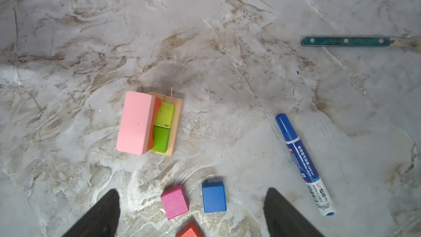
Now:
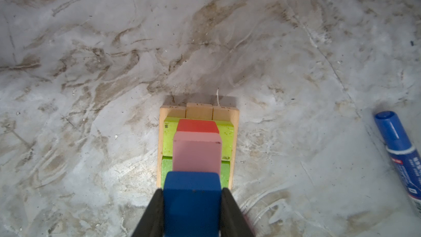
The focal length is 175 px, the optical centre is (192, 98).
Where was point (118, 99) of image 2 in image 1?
[107, 85]
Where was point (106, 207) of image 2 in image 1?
[80, 163]
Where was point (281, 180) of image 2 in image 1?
[211, 159]
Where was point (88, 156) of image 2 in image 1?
[78, 122]
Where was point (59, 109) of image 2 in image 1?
[68, 87]
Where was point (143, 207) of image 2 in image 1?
[108, 168]
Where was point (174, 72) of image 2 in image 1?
[146, 72]
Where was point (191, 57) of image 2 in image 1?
[157, 64]
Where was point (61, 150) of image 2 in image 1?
[61, 115]
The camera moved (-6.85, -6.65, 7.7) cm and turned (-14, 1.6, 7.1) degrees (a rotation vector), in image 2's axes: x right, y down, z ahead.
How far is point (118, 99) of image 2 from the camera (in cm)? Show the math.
Match in image 1: (107, 85)
Lens distortion: small
With the camera's turn undone = (107, 85) rotated by (14, -1.6, -7.1) degrees = (93, 52)
Disparity in y = 52 - 99 = -47 px
Pixels from centre = 52 - 98 = -46 px
Depth = (focal length * move down - pixels from centre * move ahead) / disparity = (175 * (-6.65) - (-46) * 7.7) / (-47) = (-1163.75 - (-354.2)) / (-47) = -809.55 / (-47) = 17.2 cm
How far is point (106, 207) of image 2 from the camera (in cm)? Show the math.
Match in image 1: (80, 163)
Lens distortion: small, but non-square pixels can throw off triangulation
Estimated depth: about 19.2 cm
